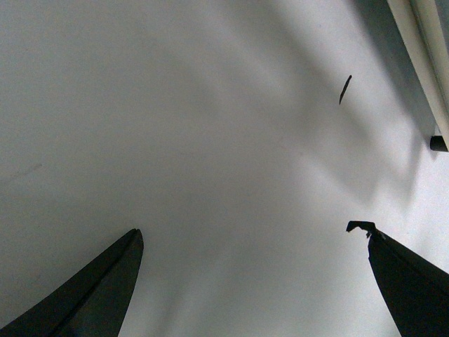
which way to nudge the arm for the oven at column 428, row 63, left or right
right
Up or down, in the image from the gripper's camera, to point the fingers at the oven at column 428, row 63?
up
